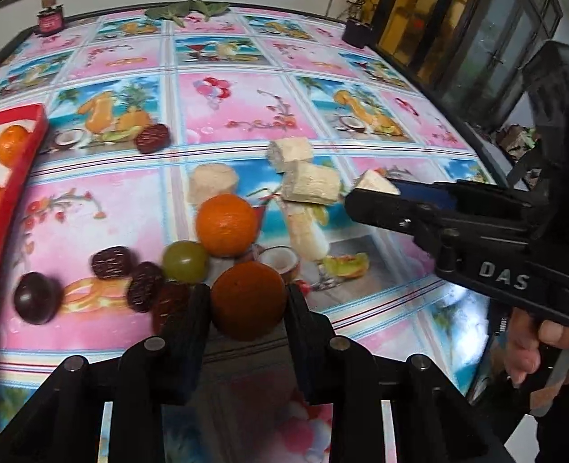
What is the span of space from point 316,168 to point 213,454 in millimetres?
182

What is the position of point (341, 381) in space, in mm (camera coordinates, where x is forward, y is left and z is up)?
(70, -17, -43)

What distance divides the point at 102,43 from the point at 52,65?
92 millimetres

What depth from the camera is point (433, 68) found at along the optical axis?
4.272ft

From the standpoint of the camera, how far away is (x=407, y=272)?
19.2 centimetres

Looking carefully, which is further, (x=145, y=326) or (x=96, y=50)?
(x=96, y=50)

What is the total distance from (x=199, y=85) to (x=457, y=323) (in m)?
0.330

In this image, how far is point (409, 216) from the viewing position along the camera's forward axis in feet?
0.417

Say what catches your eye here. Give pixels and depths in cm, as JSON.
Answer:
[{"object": "red tray", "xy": [16, 191], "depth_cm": 12.0}]

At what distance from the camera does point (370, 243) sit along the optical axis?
198 millimetres

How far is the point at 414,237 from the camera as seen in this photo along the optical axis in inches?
4.97

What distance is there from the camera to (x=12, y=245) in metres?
0.116

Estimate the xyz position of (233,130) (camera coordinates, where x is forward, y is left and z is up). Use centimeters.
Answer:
(22.5, 4.3, 8.8)

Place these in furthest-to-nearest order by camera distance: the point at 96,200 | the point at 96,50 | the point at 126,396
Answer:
the point at 96,50 > the point at 96,200 > the point at 126,396

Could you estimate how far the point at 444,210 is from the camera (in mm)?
113

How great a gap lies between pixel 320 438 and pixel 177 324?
0.332 feet

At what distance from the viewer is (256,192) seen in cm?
19.5

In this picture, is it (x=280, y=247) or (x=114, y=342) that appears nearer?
(x=114, y=342)
